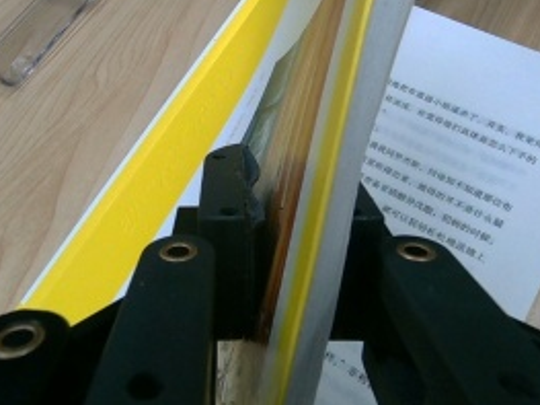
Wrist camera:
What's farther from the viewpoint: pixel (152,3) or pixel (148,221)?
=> Probably pixel (152,3).
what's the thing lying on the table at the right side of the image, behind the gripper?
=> white paper with printed text
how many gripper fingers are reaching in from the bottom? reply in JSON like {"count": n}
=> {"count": 2}
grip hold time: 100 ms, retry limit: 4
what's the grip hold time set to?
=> 100 ms
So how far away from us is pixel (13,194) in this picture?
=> Its depth is about 21.2 cm.
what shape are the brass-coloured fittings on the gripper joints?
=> round, ring-shaped
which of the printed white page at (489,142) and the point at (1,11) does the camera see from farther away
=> That would be the point at (1,11).
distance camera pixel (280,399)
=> Maybe 7.3 cm.
